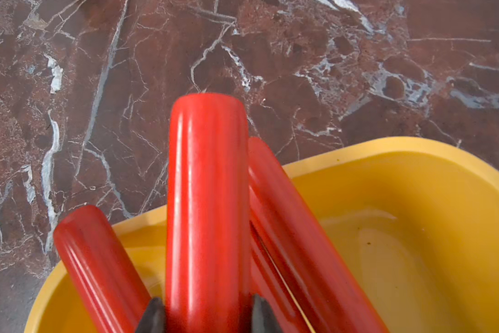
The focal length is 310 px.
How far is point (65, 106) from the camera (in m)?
0.30
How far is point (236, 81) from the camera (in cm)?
27.9
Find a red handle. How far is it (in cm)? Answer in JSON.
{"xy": [207, 197], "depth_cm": 8.7}
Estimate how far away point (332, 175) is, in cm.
16.7
